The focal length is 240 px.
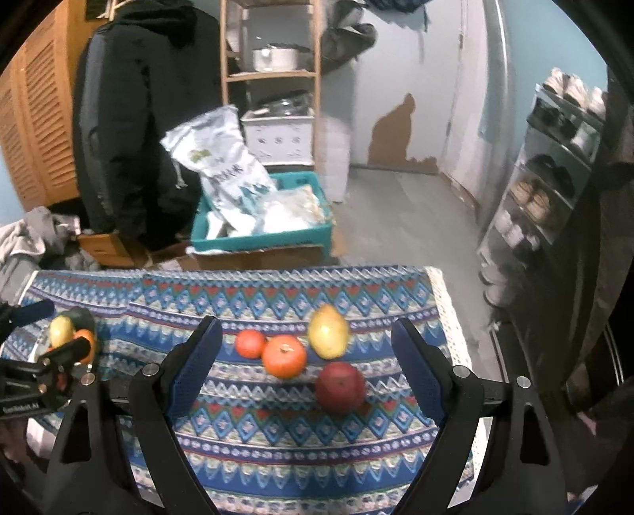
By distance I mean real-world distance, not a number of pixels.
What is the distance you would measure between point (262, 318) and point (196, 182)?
456 mm

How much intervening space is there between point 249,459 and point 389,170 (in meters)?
1.764

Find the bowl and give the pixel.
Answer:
(81, 319)

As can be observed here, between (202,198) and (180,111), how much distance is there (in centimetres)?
26.5

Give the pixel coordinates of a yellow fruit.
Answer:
(62, 331)

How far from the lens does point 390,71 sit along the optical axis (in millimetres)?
1111

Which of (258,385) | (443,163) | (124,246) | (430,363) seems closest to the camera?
(430,363)

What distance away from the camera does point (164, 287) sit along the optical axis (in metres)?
0.412

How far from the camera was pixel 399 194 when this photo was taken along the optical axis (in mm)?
1375

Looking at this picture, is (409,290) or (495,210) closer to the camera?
(409,290)

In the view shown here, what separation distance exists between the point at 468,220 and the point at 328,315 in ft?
4.336

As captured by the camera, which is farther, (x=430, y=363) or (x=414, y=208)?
(x=414, y=208)

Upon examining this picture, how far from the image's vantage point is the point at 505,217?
0.783 m

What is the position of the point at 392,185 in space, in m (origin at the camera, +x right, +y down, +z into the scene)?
(0.548, -0.449, 1.448)

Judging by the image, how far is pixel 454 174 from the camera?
1454 millimetres

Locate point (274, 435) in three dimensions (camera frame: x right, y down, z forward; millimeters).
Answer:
(-44, 241, 262)

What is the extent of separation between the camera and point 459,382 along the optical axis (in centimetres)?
6.4

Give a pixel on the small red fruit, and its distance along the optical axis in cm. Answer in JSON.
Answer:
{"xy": [250, 343], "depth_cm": 32.9}

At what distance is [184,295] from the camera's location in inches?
16.12

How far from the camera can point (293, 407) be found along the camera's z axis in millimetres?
297
